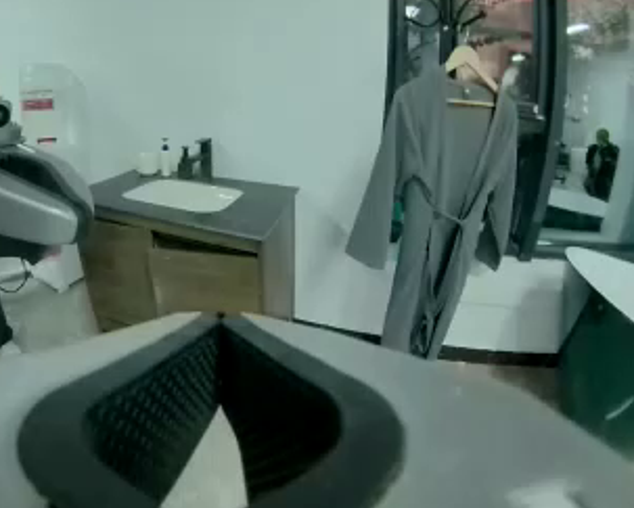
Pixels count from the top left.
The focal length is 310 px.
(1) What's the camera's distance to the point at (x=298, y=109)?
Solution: 107.9 cm
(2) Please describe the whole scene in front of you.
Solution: I'm looking at a room with white walls, where a vanity with a white basin and a dark faucet stands on the left. A long grey robe hangs in front of a dark-framed window or glass panel to the right. A pale surface with a dark, textured recess fills the foreground.
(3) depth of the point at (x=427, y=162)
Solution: 83.0 cm
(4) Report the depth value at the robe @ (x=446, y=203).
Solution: 91.8 cm
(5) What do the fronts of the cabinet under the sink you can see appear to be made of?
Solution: Wood, or a wood-look material.
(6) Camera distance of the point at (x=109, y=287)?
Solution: 100.3 cm
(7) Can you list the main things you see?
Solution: I see a sink with a dark faucet, a cabinet, some small containers, a garment on a hanger, a window and part of a green object with a white top.
